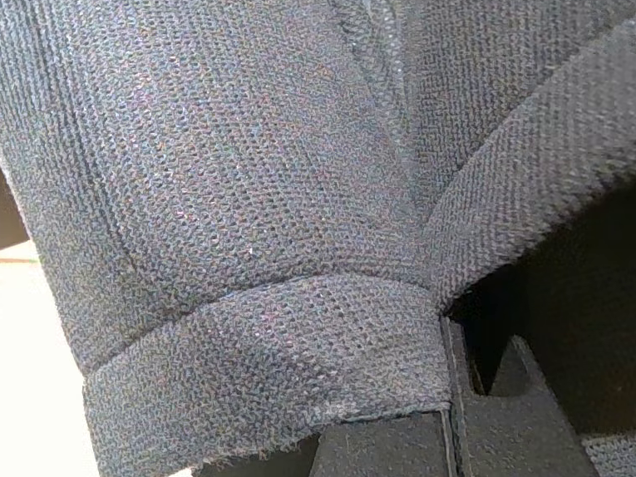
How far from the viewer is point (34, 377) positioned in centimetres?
85.1

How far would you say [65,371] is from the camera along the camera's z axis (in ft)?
2.81

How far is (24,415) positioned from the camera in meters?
0.81

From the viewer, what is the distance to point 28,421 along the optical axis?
0.80m

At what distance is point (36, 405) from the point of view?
0.82 metres
